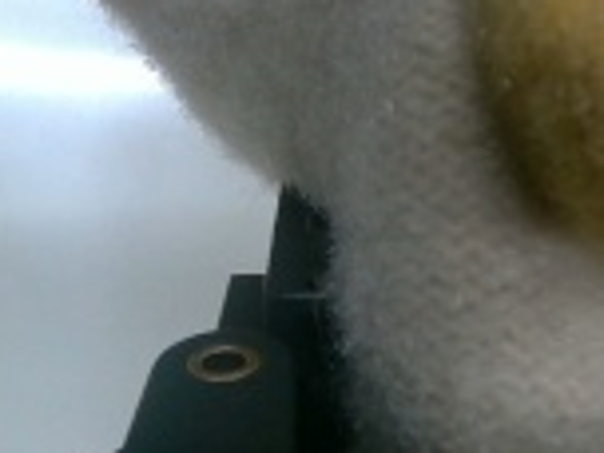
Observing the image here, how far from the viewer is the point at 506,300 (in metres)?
0.07

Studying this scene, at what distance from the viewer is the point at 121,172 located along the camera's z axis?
19.6cm

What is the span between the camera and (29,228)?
0.624 feet

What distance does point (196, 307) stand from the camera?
19.3 centimetres

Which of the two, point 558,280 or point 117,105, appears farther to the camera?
point 117,105

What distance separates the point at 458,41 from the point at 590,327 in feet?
0.09

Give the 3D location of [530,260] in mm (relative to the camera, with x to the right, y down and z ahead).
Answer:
(19, 3, 71)

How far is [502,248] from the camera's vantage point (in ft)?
0.23

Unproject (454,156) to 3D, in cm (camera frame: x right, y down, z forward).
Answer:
(1.3, -0.6, 7.2)

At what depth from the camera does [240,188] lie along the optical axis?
200 millimetres

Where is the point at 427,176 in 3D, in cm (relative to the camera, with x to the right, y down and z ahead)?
(1.1, -0.4, 7.3)

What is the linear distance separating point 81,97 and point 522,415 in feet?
0.50

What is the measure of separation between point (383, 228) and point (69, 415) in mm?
128

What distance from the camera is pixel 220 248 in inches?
7.71

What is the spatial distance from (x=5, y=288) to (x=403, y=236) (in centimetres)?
13.3

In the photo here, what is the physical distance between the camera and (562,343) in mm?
70

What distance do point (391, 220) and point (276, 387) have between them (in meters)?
0.02

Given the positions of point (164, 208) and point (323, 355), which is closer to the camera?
point (323, 355)

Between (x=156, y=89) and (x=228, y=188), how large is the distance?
0.03 meters

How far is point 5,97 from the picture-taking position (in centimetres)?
19.6

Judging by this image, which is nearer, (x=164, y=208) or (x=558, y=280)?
(x=558, y=280)
